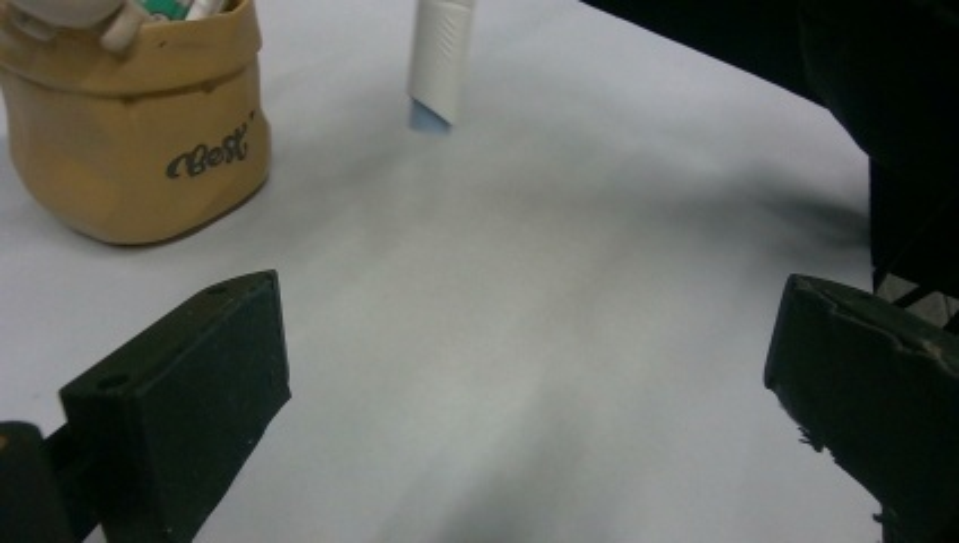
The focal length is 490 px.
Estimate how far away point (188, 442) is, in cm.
6.3
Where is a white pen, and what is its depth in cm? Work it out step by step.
Pixel: (444, 73)
Endpoints: (413, 61), (464, 68)
Apparent size = √((464 − 413)² + (68 − 61)²) = 51 px
True size ≈ 1.2 cm
Distance = focal length × true size / apparent size = 490 × 1.2 / 51 = 11.5 cm
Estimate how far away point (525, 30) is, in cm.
40.9
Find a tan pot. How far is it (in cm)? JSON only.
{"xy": [141, 127], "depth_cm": 14.9}
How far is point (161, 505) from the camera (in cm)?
5.7
